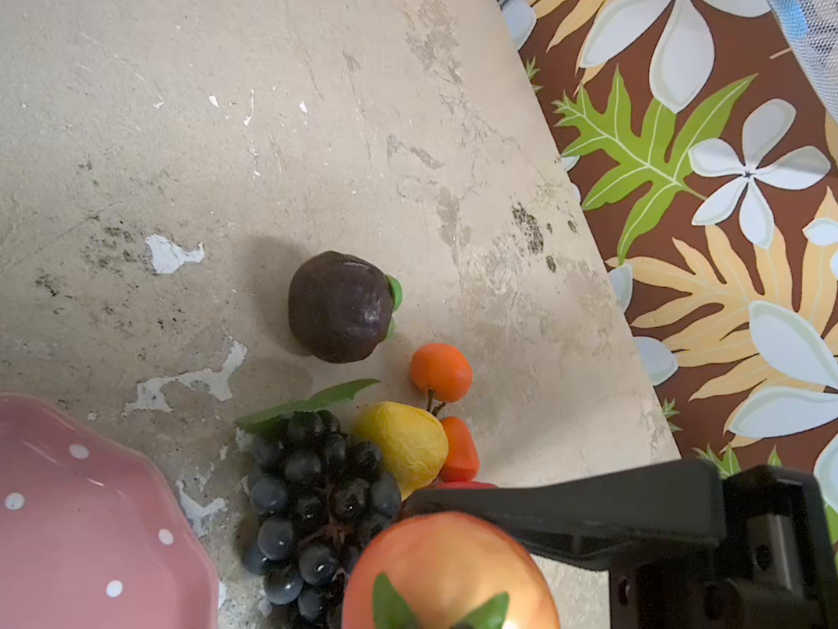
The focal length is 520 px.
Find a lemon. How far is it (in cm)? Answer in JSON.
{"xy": [408, 435], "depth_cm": 29.2}
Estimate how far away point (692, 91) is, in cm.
64.6
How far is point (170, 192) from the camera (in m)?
0.290
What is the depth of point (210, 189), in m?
0.307
